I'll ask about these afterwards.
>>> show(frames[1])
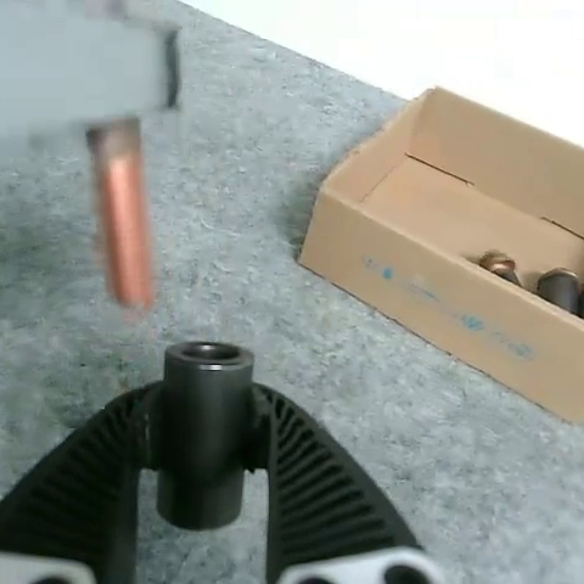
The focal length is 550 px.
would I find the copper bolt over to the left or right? Left
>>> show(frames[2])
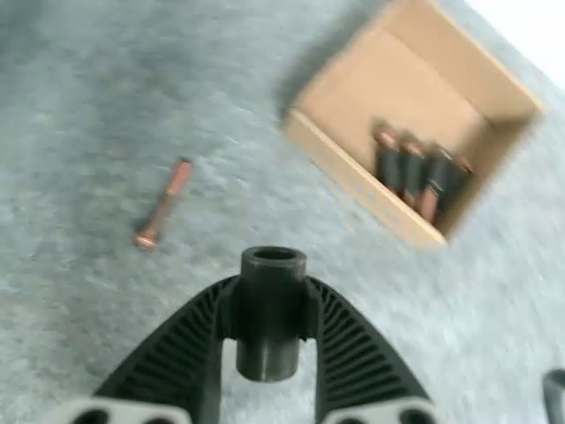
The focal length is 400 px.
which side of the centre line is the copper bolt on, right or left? Left
